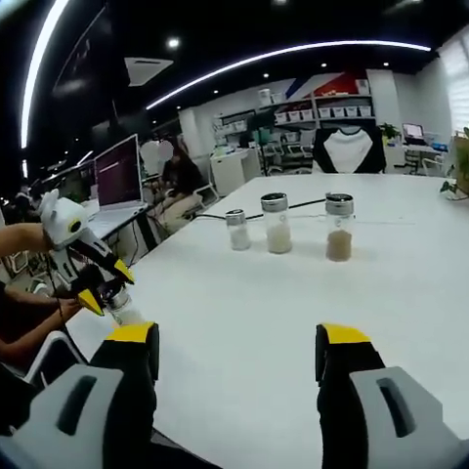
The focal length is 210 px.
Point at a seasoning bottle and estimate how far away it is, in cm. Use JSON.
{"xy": [275, 204], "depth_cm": 40.1}
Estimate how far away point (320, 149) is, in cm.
113.2
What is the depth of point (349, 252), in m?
0.365
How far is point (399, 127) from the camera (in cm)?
292.5
